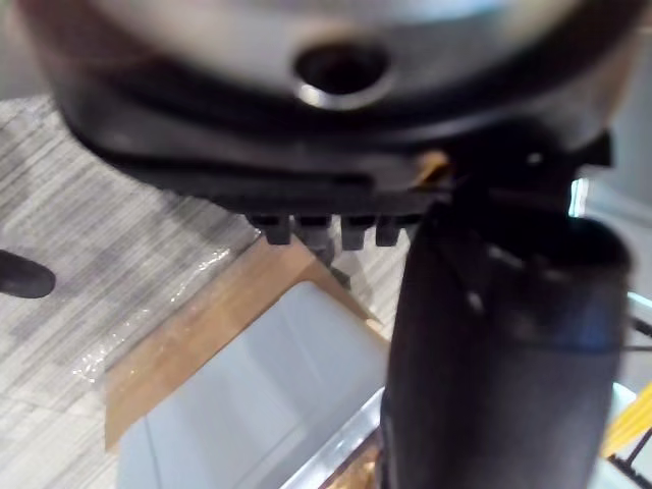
the point at (185, 123) depth (from camera) - 4.4 centimetres
closest between the point at (147, 232) and the point at (393, 417) - the point at (393, 417)
the point at (388, 164) depth value - 5.0 centimetres
